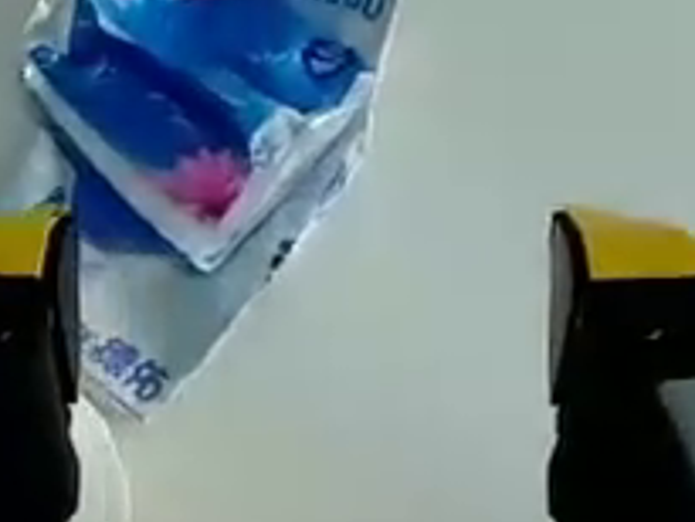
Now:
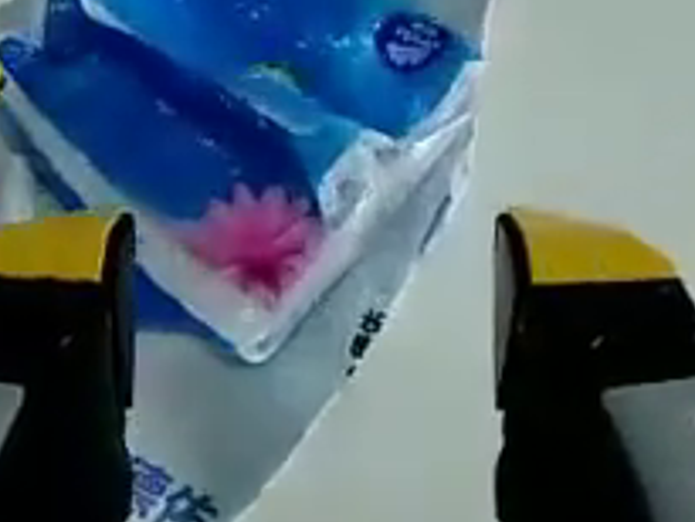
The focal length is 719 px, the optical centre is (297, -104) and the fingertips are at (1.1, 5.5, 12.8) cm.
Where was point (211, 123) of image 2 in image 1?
[187, 107]
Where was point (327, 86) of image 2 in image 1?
[267, 84]
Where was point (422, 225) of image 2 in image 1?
[322, 183]
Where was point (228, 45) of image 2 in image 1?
[202, 55]
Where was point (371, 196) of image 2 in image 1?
[288, 160]
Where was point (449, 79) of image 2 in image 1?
[349, 84]
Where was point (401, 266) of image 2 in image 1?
[307, 209]
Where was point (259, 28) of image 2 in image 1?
[223, 44]
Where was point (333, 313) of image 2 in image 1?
[259, 239]
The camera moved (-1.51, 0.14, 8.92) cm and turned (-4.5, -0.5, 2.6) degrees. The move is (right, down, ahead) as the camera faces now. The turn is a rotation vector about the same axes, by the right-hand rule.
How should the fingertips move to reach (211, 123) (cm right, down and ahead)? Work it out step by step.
Same point in image 1: (187, 107)
Lens distortion: small
Corrected for the turn = (187, 107) rotated by (4.5, 0.5, -2.6) degrees = (204, 51)
Parallax in y = 51 - 123 = -72 px
Pixels from centre = 51 - (-104) = 155 px
Depth = (focal length * move down - pixels from centre * move ahead) / parallax = (719 * 0.14 - 155 * 8.92) / (-72) = (100.66 - 1382.6) / (-72) = -1281.94 / (-72) = 17.8 cm
Right of the camera: about -2.2 cm
Down from the camera: about 5.9 cm
From the fingertips = (right, down, depth) - fingertips = (-2.2, 5.9, 17.8) - (1.1, 5.5, 12.8) = (-3.3, 0.4, 5.0) cm
If I closed now, would that point be between the fingertips? no
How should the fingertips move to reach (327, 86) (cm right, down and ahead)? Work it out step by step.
Same point in image 1: (267, 84)
Lens distortion: small
Corrected for the turn = (267, 84) rotated by (4.5, 0.5, -2.6) degrees = (281, 26)
Parallax in y = 26 - 86 = -60 px
Pixels from centre = 26 - (-104) = 130 px
Depth = (focal length * move down - pixels from centre * move ahead) / parallax = (719 * 0.14 - 130 * 8.92) / (-60) = (100.66 - 1159.6) / (-60) = -1058.94 / (-60) = 17.6 cm
Right of the camera = (x - centre x) * depth / focal length = (327 - 297) * 17.6 / 719 = 0.7 cm
Down from the camera = (y - centre y) * depth / focal length = (86 - (-104)) * 17.6 / 719 = 4.7 cm
From the fingertips = (right, down, depth) - fingertips = (0.7, 4.7, 17.6) - (1.1, 5.5, 12.8) = (-0.4, -0.8, 4.8) cm
If I closed now, would that point be between the fingertips? no
